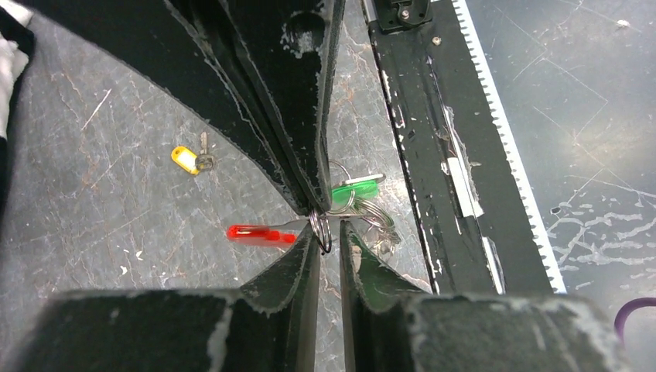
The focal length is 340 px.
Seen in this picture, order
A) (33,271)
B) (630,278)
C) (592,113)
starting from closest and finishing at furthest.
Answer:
(630,278)
(592,113)
(33,271)

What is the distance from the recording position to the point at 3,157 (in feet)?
1.410

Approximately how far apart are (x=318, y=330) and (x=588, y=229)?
30.6cm

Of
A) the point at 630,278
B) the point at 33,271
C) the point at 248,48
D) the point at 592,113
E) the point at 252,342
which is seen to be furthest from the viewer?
the point at 33,271

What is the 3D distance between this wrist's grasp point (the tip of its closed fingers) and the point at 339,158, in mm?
259

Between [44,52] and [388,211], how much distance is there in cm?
55.9

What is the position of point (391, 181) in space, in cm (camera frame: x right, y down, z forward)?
(6.8, -0.6, 38.8)

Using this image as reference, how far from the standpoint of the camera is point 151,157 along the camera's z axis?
432 mm

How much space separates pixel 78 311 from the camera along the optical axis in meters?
0.032

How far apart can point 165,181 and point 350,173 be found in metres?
0.234

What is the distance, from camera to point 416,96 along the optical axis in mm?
412

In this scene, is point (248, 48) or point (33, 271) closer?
point (248, 48)

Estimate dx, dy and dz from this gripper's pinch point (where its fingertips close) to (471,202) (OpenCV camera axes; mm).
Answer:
(155, -1, 221)

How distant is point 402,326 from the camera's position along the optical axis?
32mm

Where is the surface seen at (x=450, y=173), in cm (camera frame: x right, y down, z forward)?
(13.4, -1.5, 38.2)

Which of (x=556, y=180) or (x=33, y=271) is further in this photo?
(x=33, y=271)

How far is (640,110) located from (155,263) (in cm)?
58.7

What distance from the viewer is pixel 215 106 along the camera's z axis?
0.240 feet

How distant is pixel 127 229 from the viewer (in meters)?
0.410

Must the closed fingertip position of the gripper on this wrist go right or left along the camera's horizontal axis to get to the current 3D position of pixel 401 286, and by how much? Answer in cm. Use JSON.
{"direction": "right", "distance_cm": 1.9}

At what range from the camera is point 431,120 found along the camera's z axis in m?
0.402

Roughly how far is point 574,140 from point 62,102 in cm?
66.7

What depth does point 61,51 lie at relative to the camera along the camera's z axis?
19.43 inches

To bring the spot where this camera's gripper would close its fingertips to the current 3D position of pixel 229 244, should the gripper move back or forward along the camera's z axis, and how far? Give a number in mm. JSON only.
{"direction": "forward", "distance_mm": 242}

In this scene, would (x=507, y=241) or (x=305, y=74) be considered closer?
(x=305, y=74)

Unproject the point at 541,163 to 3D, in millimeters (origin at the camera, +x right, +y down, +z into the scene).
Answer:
(234, -26, 372)

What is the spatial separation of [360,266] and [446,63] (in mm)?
389
